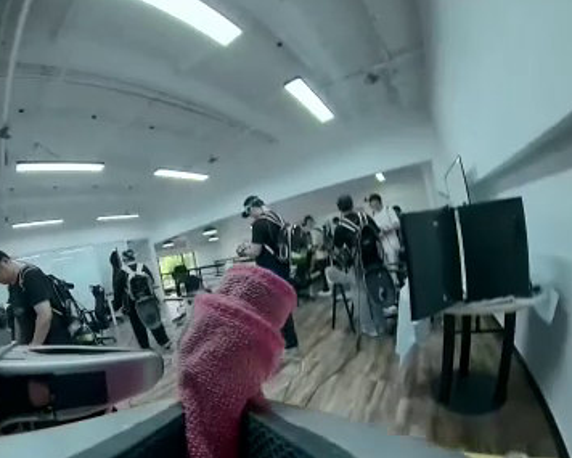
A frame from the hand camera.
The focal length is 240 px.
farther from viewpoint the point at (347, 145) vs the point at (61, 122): point at (347, 145)
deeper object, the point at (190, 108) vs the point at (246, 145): point at (246, 145)
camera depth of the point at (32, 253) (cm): 351
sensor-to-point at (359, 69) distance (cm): 321
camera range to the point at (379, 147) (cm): 436
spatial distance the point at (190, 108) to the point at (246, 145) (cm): 205
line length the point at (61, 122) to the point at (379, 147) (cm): 505
